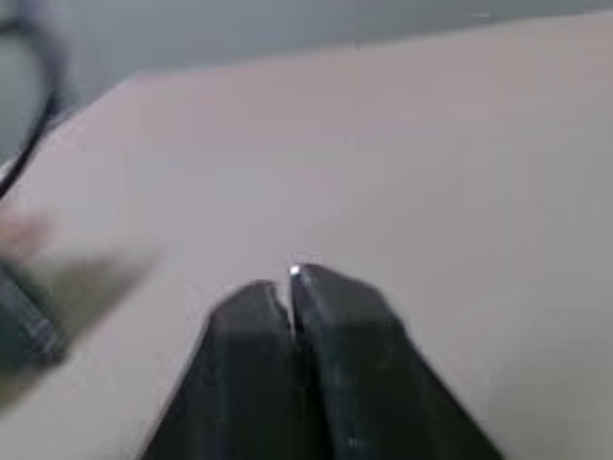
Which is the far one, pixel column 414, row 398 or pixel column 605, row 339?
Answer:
Pixel column 605, row 339.
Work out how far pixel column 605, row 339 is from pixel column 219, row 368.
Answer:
311 mm.
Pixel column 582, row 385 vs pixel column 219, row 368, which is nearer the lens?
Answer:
Pixel column 219, row 368.
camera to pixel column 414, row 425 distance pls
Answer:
67 mm.
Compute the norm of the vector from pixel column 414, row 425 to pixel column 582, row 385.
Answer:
287 mm.
